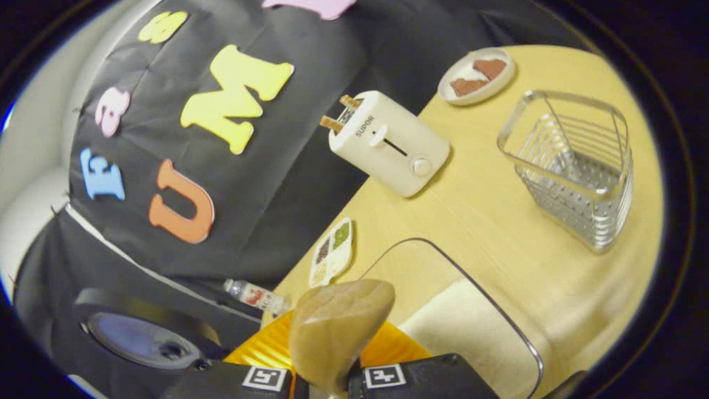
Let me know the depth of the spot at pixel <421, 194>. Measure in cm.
Depth: 38.8 centimetres.
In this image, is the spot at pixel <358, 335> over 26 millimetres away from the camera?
yes
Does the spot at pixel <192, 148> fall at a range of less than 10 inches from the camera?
no
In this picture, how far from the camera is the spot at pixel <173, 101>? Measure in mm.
I'd estimate 546 millimetres.
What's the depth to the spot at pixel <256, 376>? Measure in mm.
Depth: 50 millimetres.
